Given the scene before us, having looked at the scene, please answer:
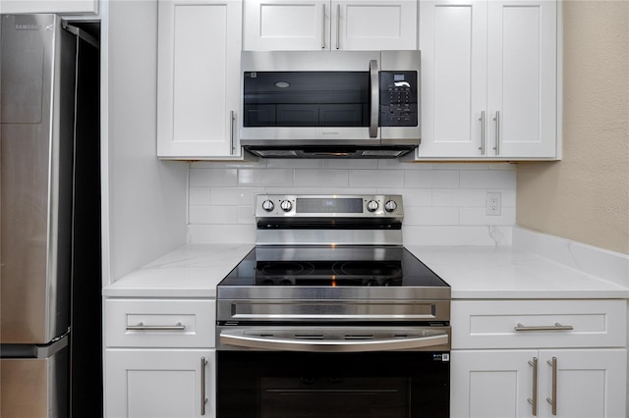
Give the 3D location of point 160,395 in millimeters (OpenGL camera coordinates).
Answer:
(-506, -615, -1311)

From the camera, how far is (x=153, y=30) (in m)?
1.68

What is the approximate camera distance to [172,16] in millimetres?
1702

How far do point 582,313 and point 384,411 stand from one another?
0.73 metres

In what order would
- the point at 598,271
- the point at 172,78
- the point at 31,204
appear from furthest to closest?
1. the point at 172,78
2. the point at 598,271
3. the point at 31,204

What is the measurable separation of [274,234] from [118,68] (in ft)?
3.31

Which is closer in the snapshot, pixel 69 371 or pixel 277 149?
pixel 69 371

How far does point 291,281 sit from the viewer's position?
139 cm

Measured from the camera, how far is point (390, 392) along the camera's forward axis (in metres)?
1.30

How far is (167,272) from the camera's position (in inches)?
58.8

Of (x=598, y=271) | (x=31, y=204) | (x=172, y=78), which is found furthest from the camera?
(x=172, y=78)

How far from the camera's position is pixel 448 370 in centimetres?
130

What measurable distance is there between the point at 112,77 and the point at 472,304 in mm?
1415

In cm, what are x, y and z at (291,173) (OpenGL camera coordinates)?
(-12, 19, -206)

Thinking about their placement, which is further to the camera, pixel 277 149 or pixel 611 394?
pixel 277 149

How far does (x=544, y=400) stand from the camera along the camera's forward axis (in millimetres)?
1323

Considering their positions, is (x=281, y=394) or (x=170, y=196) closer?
(x=281, y=394)

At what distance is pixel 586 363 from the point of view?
1319 mm

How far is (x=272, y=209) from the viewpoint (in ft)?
6.57

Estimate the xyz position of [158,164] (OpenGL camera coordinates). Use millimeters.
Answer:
(-683, 196, -1747)

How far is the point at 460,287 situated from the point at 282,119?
937 millimetres

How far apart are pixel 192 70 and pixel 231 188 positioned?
62cm

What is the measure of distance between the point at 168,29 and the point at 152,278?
3.45ft
